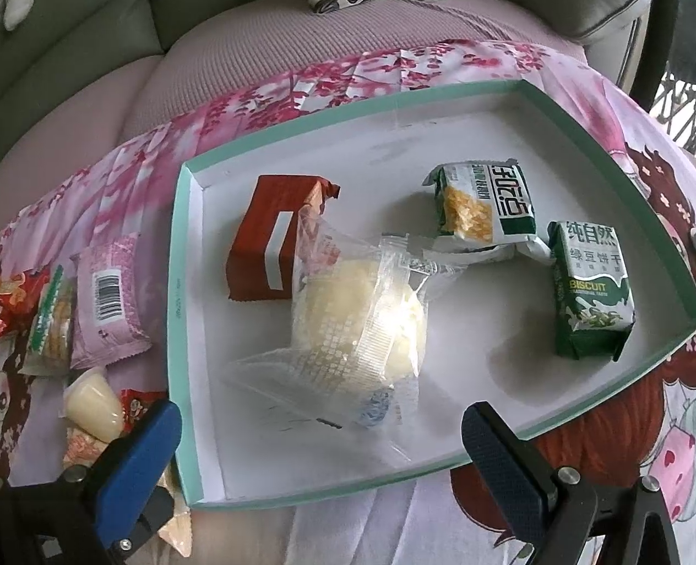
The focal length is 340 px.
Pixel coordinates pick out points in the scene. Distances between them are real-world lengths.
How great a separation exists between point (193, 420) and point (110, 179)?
11.67 inches

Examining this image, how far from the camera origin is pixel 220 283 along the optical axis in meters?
0.199

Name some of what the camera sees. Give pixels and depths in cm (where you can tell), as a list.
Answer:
- clear-wrapped bun [357, 322]
- teal-rimmed white tray [181, 267]: 18.8 cm
- red packet [277, 240]: 17.4 cm

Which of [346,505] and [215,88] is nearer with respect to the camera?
[346,505]

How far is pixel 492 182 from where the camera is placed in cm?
16.9

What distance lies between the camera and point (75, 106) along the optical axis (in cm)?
53.1

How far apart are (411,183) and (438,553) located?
21.2 centimetres

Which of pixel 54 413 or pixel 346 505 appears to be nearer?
pixel 346 505

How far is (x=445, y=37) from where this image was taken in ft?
1.155

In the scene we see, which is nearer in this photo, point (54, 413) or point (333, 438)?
point (333, 438)

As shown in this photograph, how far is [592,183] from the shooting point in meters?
0.189

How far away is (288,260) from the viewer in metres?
0.168

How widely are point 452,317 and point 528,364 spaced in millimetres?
47

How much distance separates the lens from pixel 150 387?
173 mm

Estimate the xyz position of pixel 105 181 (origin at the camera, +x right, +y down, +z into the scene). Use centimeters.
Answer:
(-26.2, -11.7, 29.1)

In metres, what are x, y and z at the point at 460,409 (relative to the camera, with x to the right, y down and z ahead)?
(0.054, 0.058, 0.145)

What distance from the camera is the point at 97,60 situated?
1.929 feet

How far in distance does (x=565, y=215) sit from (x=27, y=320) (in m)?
0.460
